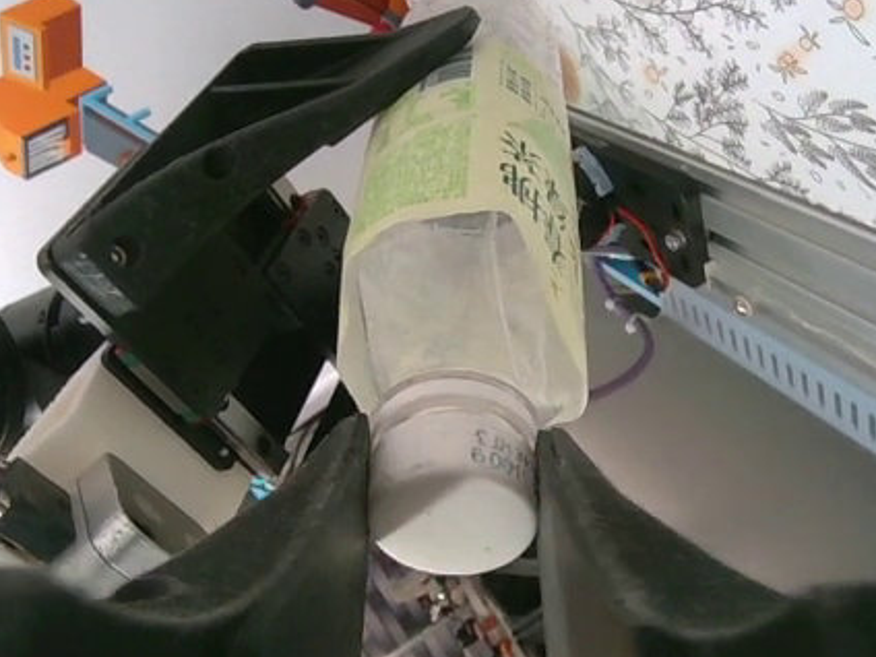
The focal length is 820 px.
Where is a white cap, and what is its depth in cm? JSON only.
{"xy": [451, 439], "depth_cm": 13.5}
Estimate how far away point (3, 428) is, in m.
0.27
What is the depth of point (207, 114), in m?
0.23
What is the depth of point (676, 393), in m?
0.59
